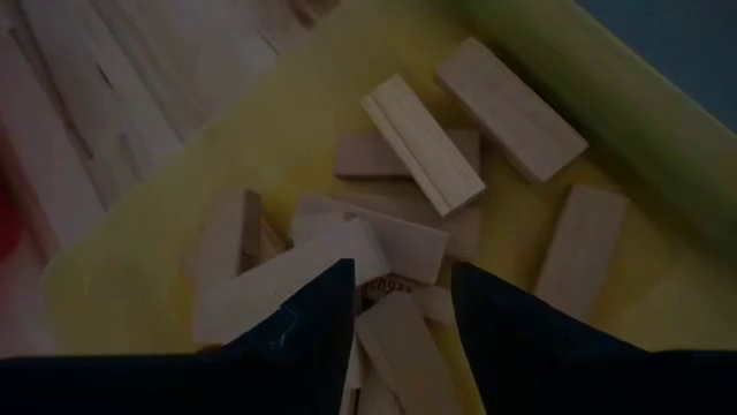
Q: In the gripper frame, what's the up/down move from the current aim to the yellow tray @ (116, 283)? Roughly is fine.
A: 5 cm down
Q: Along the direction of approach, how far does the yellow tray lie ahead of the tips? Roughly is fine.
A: approximately 7 cm
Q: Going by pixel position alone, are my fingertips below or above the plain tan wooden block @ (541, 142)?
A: below
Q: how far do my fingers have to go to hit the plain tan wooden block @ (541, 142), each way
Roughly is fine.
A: 6 cm right; 3 cm up; 7 cm forward
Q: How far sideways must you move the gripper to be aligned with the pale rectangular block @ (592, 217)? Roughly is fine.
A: 9 cm right
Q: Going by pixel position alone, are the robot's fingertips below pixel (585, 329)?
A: no
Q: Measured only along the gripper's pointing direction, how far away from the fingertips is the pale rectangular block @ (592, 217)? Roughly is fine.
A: approximately 6 cm
